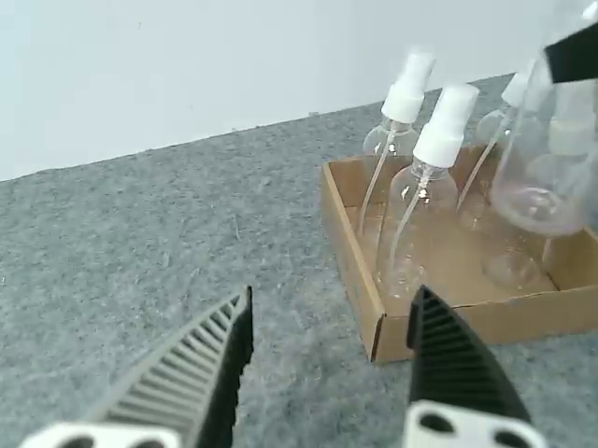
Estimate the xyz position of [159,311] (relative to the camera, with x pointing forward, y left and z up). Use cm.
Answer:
(34.7, 11.4, -6.9)

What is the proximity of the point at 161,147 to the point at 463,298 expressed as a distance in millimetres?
424

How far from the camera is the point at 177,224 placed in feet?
1.427

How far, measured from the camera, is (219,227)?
1.399 ft

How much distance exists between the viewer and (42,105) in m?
0.492

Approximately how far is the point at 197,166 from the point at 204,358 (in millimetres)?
454

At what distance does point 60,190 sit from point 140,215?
0.123 meters

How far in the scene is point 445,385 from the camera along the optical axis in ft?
0.281

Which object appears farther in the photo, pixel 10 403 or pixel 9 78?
pixel 9 78

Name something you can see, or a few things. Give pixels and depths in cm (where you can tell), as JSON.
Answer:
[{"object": "held bottle", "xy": [547, 168]}, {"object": "box", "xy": [533, 318], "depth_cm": 28.6}]

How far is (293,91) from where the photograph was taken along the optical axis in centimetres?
58.6

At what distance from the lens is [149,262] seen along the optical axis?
0.393 meters

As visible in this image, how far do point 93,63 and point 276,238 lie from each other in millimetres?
299

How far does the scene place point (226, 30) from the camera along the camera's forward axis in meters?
0.506

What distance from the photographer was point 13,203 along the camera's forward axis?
48.3cm

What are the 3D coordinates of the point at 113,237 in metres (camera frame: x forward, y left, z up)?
(0.426, 0.186, -0.010)

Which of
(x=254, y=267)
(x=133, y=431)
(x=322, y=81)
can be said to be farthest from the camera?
(x=322, y=81)

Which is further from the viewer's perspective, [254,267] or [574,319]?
[254,267]
